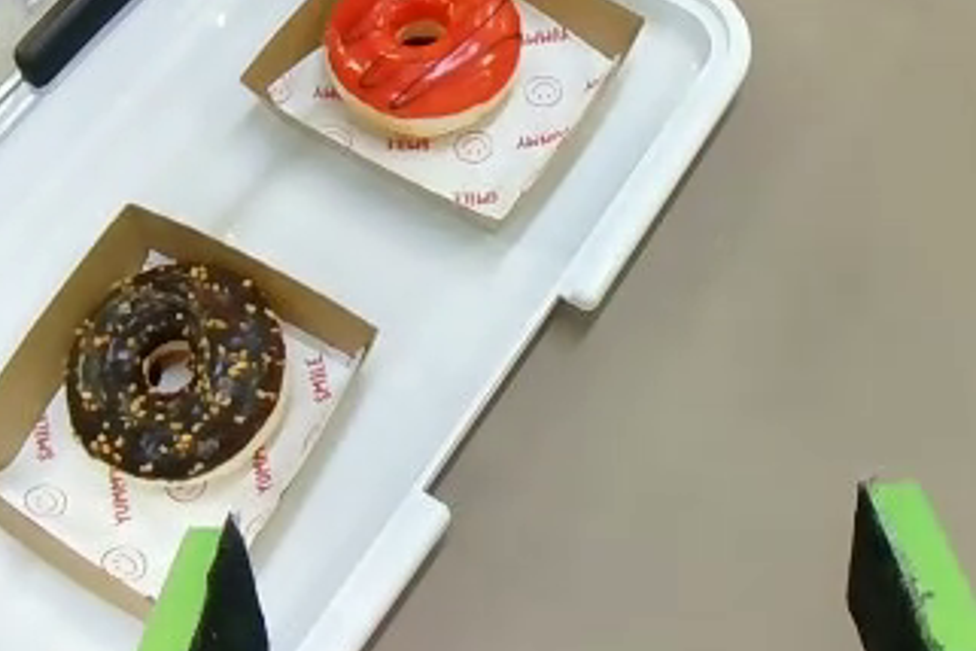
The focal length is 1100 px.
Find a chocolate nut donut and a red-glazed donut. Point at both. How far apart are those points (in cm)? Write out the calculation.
Chocolate nut donut: at (177, 357), depth ≈ 42.7 cm
Red-glazed donut: at (421, 38), depth ≈ 50.8 cm
Difference in the image plane ≈ 16.6 cm
Depth difference = 50.8 - 42.7 = 8.1 cm
Total distance = √(difference in the image plane² + depth difference²) = √(16.6² + 8.1²) = 18.5 cm
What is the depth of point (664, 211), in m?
0.495
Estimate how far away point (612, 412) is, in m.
0.447
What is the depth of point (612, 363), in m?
0.458
